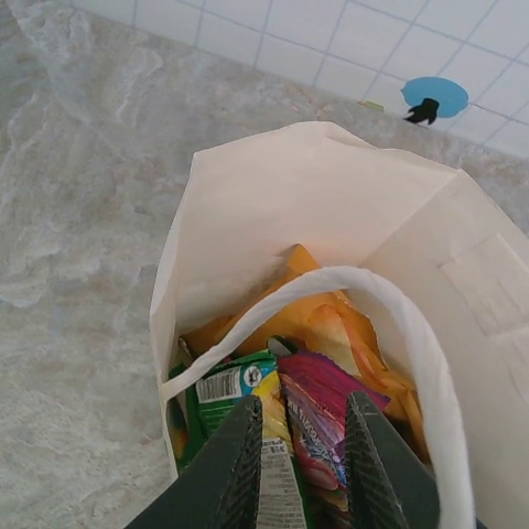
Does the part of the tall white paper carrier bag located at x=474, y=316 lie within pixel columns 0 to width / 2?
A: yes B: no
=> B
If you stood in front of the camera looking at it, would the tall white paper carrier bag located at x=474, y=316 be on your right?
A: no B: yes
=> A
